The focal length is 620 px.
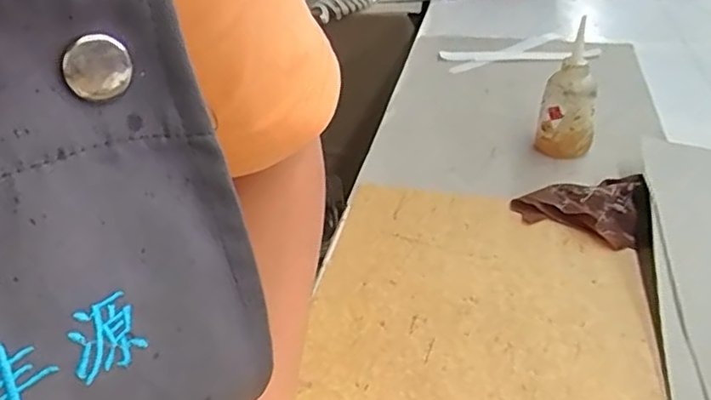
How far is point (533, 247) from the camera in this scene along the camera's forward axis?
0.61 m

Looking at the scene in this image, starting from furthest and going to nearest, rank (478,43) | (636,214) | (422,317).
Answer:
(478,43)
(636,214)
(422,317)

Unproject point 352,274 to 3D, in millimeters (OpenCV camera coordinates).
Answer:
(-3, 70, 588)

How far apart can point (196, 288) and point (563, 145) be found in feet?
2.06

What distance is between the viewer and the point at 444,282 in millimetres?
572

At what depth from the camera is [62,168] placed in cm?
13.8

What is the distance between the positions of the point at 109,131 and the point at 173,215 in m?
0.03

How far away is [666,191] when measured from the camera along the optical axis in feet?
2.53

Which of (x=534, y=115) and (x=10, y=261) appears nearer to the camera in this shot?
(x=10, y=261)

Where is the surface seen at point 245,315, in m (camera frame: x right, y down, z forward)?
(-0.031, 0.032, 0.173)

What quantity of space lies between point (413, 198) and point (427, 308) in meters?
0.17

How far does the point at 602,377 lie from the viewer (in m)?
0.47

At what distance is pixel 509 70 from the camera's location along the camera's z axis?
954 mm

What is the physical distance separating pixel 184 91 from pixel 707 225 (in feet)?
2.57

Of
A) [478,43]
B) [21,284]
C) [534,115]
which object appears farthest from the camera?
[478,43]

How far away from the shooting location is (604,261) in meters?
0.58

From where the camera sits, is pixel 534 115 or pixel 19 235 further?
pixel 534 115

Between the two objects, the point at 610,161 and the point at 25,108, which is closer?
the point at 25,108

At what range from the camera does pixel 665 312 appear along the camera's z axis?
53.1cm

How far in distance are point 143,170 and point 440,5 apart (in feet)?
4.13

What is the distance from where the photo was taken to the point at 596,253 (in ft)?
1.95

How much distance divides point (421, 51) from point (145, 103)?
3.174ft

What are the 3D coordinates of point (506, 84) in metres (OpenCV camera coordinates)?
(0.224, -0.171, 0.925)
